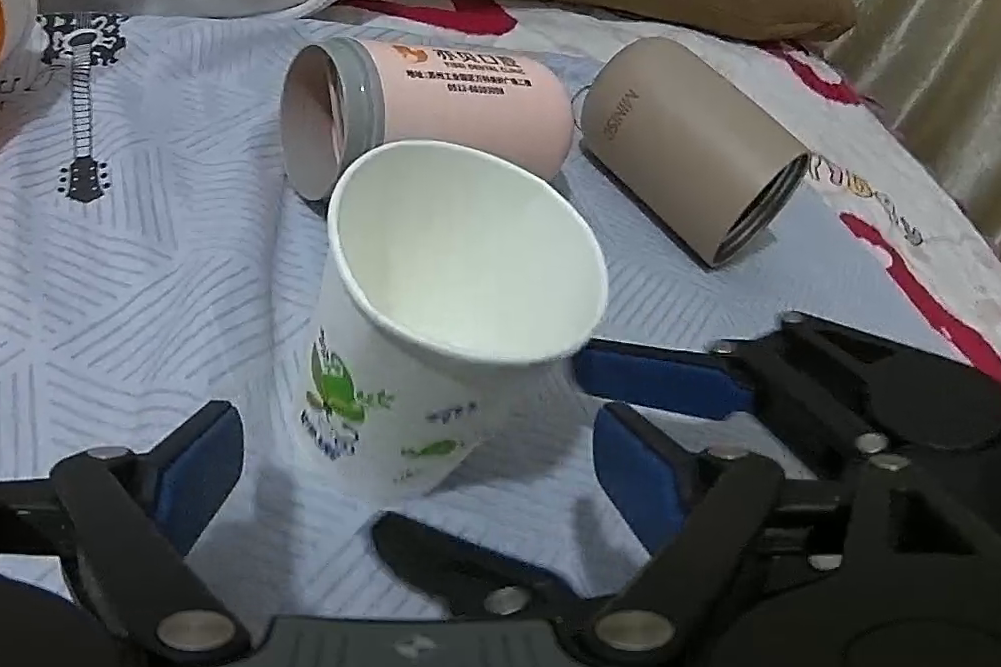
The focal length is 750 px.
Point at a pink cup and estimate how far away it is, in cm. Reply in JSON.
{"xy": [432, 114], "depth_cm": 26.1}
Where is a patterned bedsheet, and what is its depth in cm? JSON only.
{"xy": [2, 324], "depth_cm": 19.7}
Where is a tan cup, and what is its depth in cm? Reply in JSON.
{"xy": [692, 154], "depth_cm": 32.6}
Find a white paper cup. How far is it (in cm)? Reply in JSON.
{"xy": [402, 364], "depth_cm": 15.0}
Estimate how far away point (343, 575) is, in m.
0.180
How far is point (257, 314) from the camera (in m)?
0.227
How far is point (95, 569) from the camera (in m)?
0.070
